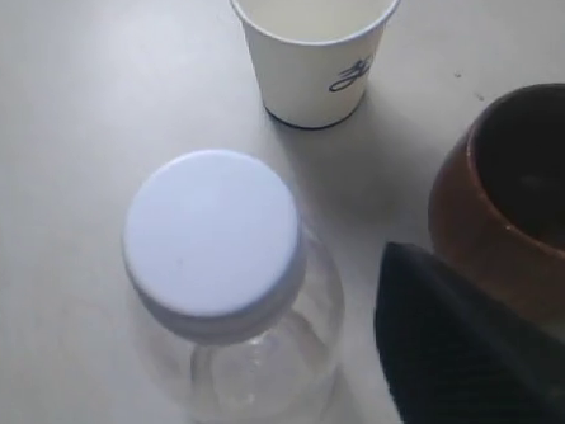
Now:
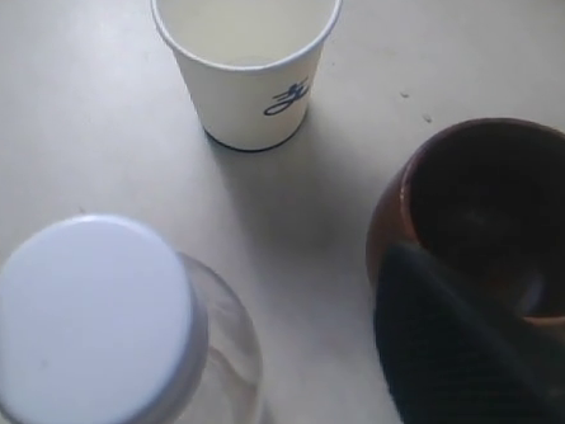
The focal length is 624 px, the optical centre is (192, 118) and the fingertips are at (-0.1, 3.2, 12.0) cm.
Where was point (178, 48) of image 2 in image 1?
[252, 25]
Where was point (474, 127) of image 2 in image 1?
[533, 92]
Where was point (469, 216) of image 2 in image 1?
[529, 180]
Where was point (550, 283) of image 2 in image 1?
out of view
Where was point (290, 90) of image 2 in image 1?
[355, 66]
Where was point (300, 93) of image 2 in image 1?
[363, 70]
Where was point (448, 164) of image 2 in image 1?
[508, 129]
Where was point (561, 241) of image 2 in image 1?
out of view
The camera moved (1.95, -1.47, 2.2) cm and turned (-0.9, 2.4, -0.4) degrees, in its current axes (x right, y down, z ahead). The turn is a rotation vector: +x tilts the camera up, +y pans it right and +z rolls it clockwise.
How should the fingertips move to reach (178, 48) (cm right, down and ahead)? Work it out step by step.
Match in image 1: (252, 25)
Lens distortion: small
Without the rotation = (252, 25) rotated by (0.9, -2.4, 0.4) degrees = (227, 16)
Disparity in x = 227 − 178 = 49 px
Pixels from centre = 227 − 192 = 35 px
Depth = (focal length × move right − pixels from centre × move ahead) / disparity = (624 × 1.95 − 35 × 2.2) / 49 = (1216.8 − 77) / 49 = 1139.8 / 49 = 23.3 cm
Right of the camera = (x − centre x) × depth / focal length = (178 − 192) × 23.3 / 624 = -0.5 cm
Down from the camera = (y − centre y) × depth / focal length = (48 − 118) × 23.3 / 624 = -2.6 cm
From the fingertips = (right, down, depth) − fingertips = (-0.5, -2.6, 23.3) − (-0.1, 3.2, 12.0) = (-0.4, -5.8, 11.3) cm
Is that point where the fingertips would close? no
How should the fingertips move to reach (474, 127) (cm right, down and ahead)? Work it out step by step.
Match in image 1: (533, 92)
Lens distortion: small
Without the rotation = (533, 92) rotated by (0.9, -2.4, 0.4) degrees = (500, 85)
Disparity in y = 85 − 127 = -42 px
Pixels from centre = 85 − 118 = -33 px
Depth = (focal length × move down − pixels from centre × move ahead) / disparity = (624 × (-1.47) − (-33) × 2.2) / (-42) = (-917.28 − (-72.6)) / (-42) = -844.68 / (-42) = 20.1 cm
Right of the camera = (x − centre x) × depth / focal length = (474 − 192) × 20.1 / 624 = 9.1 cm
Down from the camera = (y − centre y) × depth / focal length = (127 − 118) × 20.1 / 624 = 0.3 cm
From the fingertips = (right, down, depth) − fingertips = (9.1, 0.3, 20.1) − (-0.1, 3.2, 12.0) = (9.2, -2.9, 8.1) cm
Is that point where the fingertips would close? no
